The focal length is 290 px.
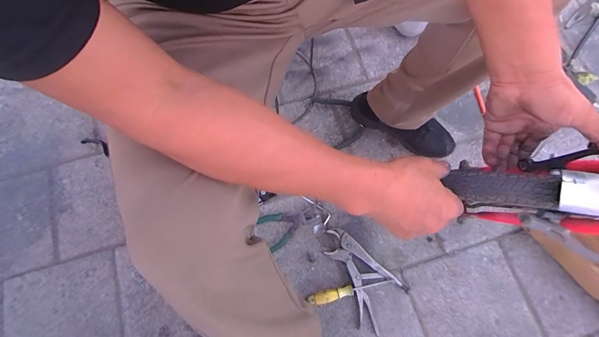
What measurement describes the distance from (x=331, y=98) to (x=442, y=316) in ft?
1.963

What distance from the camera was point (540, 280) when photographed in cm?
68.0

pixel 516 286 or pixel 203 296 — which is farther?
pixel 516 286

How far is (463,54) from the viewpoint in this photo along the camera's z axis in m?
0.482

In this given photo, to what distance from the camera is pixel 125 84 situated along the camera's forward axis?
21.1cm

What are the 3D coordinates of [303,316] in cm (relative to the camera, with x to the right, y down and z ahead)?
(0.6, 25.7, 51.3)

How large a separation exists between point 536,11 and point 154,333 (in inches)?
32.53

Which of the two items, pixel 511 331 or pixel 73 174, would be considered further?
pixel 73 174

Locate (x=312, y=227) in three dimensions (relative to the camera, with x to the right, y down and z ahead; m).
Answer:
(0.032, 0.142, 0.710)

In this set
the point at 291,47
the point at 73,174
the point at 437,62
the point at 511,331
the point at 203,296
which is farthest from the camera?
the point at 73,174

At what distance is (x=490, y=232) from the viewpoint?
710mm

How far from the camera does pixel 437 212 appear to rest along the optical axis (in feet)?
1.065

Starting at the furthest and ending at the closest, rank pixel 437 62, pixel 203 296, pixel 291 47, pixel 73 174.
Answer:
1. pixel 73 174
2. pixel 437 62
3. pixel 291 47
4. pixel 203 296

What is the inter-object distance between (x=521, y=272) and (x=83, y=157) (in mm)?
1108

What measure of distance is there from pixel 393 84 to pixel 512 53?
31.4cm

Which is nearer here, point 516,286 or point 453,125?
point 516,286

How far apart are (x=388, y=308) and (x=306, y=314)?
0.779 ft

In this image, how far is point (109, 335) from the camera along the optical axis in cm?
62.6

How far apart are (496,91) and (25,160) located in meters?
1.026

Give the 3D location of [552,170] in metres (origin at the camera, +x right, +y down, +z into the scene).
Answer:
(0.352, 0.003, 0.411)

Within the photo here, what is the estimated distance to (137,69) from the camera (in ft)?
0.708

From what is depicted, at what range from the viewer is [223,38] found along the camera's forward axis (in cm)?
37.5

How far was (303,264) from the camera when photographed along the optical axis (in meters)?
0.688
